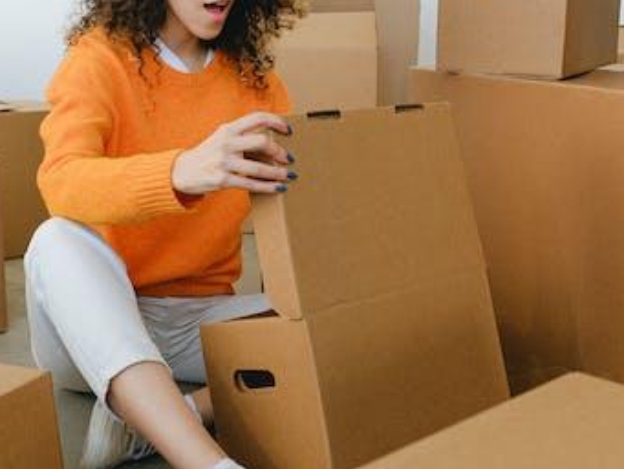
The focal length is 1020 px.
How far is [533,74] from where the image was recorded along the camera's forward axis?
4.52ft

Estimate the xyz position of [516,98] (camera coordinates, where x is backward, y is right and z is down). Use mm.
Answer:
(-1376, 278, -185)

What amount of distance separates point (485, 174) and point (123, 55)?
0.53 m

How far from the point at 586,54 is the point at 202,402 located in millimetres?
713

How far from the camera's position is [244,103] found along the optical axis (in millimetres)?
1397

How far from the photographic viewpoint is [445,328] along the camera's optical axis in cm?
111

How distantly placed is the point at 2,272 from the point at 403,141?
0.91 metres

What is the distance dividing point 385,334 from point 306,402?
11 centimetres

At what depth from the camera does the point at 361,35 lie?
198 centimetres

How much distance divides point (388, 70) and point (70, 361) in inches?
36.8

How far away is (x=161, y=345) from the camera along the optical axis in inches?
54.0

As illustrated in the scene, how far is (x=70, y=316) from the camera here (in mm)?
1151

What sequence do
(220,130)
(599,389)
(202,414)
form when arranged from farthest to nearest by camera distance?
(202,414)
(220,130)
(599,389)

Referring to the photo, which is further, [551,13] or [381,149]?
[551,13]

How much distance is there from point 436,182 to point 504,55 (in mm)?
367

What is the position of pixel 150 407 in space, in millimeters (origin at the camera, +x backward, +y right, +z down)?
(-1083, -170, 182)

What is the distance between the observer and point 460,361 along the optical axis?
44.4 inches

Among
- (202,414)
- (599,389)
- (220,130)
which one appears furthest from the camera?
(202,414)

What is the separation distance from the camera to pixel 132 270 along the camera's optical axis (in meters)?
1.33

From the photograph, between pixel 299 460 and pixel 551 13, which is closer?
pixel 299 460

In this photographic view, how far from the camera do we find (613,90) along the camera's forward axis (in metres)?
1.23

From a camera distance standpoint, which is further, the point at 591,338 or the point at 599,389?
the point at 591,338

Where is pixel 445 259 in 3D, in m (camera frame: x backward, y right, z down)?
(-1.12, 0.15, 0.03)
